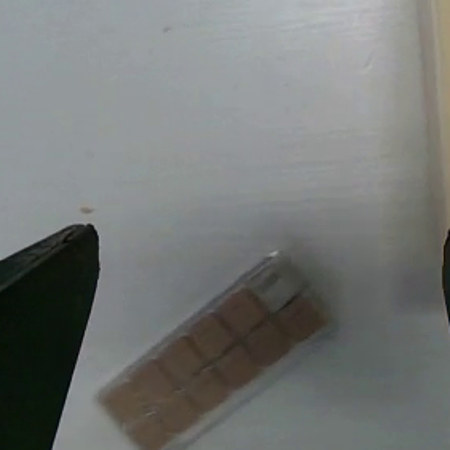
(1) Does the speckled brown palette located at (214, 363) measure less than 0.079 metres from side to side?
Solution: yes
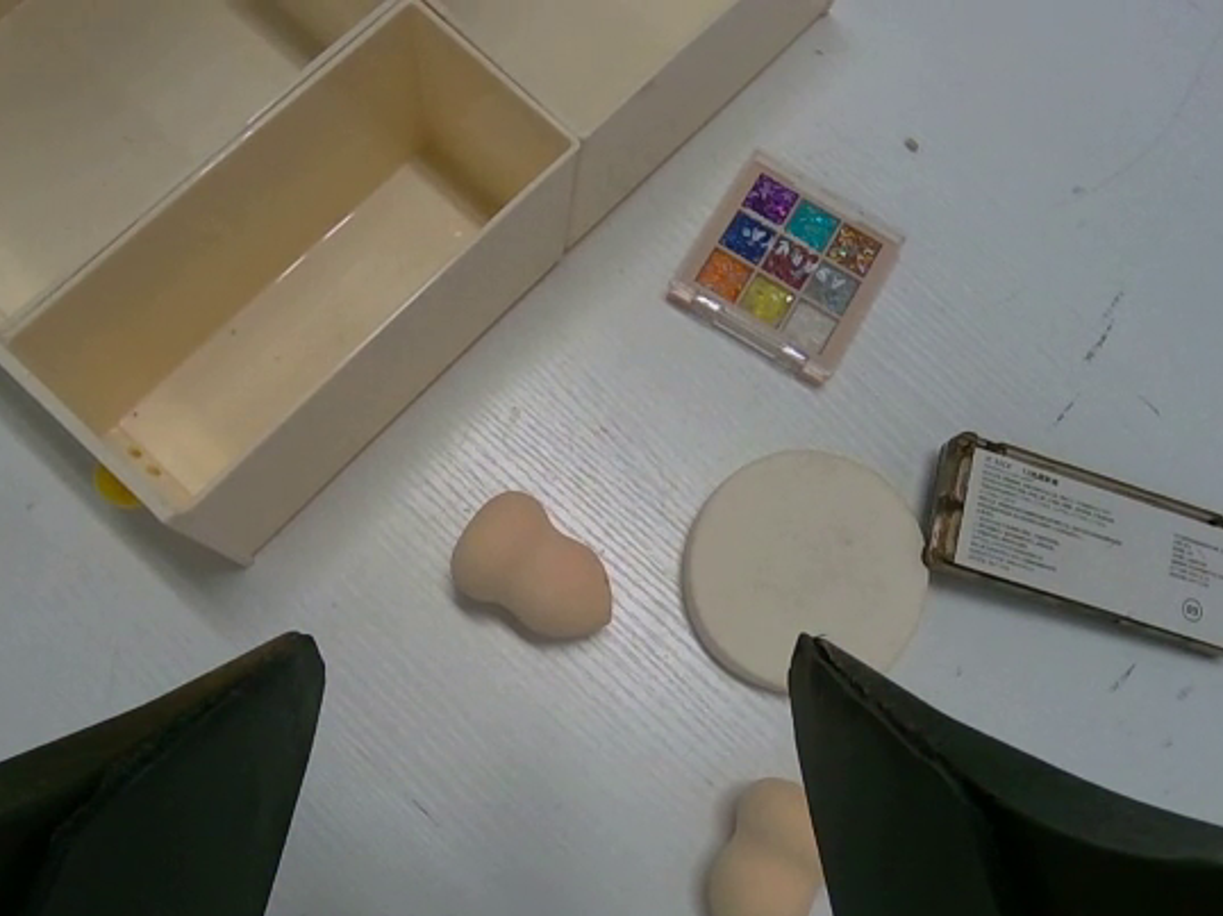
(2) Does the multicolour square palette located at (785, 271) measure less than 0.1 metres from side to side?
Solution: yes
